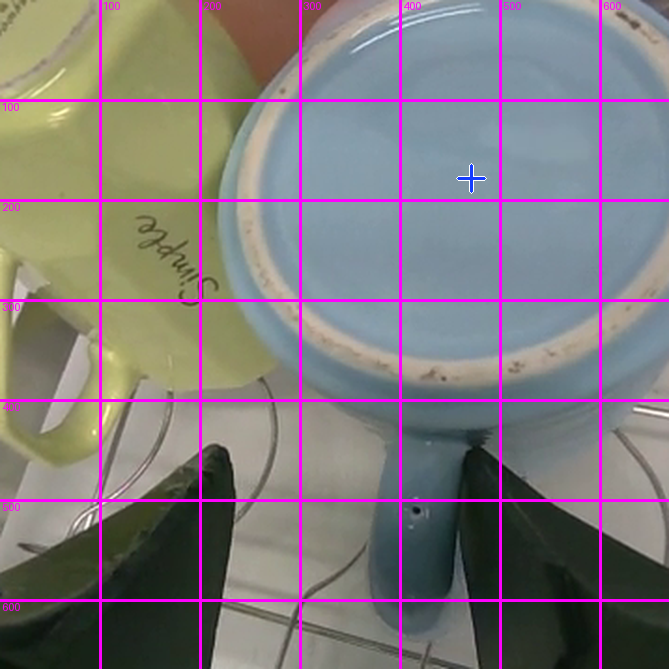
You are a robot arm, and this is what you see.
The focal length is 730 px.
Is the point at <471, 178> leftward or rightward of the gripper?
right

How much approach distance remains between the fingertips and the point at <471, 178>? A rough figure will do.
4 centimetres

